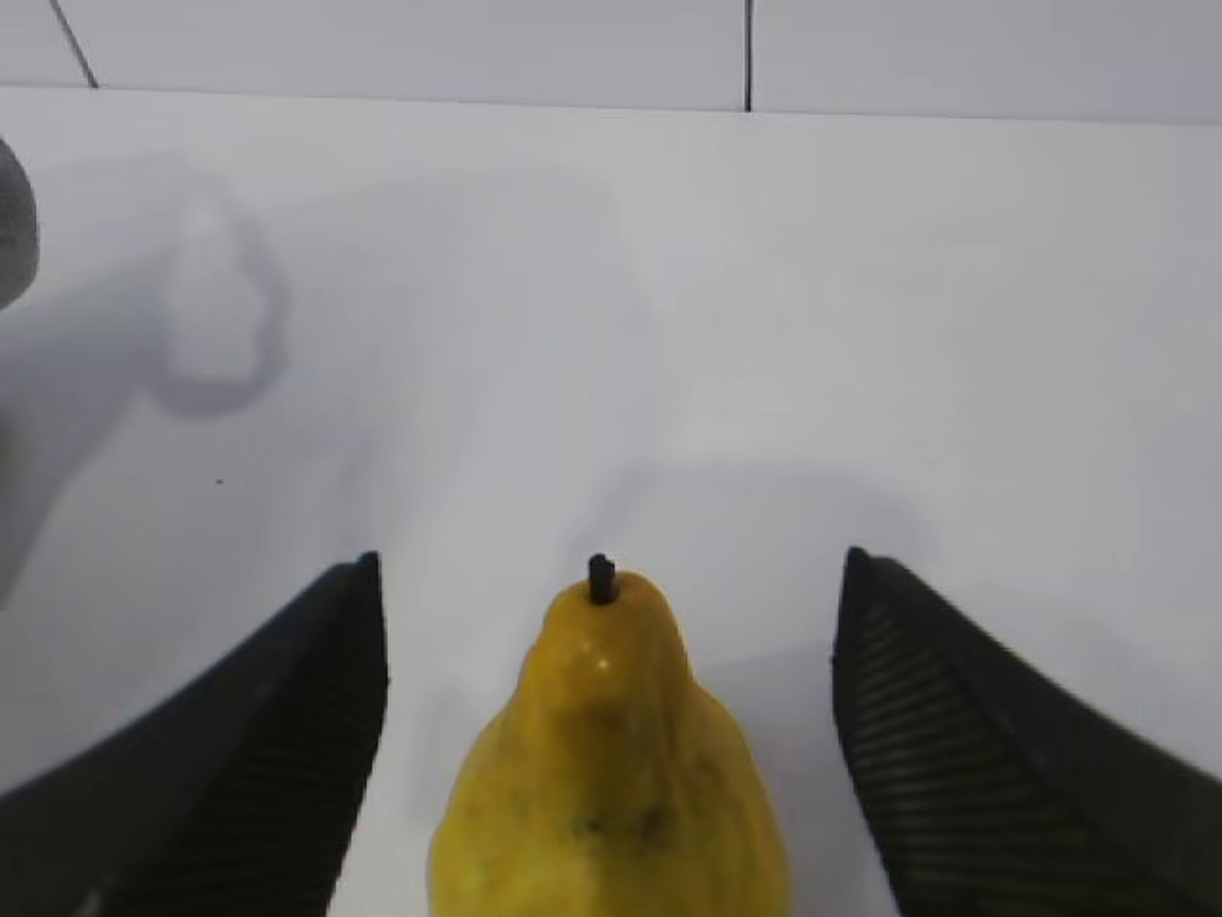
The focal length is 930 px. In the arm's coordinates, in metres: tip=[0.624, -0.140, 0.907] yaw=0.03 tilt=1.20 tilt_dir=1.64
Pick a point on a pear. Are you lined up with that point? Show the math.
Pear: at (611, 784)
Spot straight below the gripper: (622, 741)
Error right in the picture ≈ -0.002 m
Error up in the picture ≈ -0.004 m
Picture right, in the arm's axes = (cos(yaw), sin(yaw)) = (cos(0.03), sin(0.03)) = (1.000, 0.030)
Picture up, in the arm's axes = (-sin(yaw), cos(yaw)) = (-0.030, 1.000)
Move = error right · picture right + error up · picture up = -0.002 · (1.000, 0.030) + (-0.004) · (-0.030, 1.000) = (-0.002, -0.004) m
New position = tip + move = (0.624, -0.140) + (-0.002, -0.004) = (0.622, -0.144) m
Distance to move = √((-0.002)² + (-0.004)²) = 0.004 m
Lined up (within 0.02 m)? 0.004 < 0.02, so yes
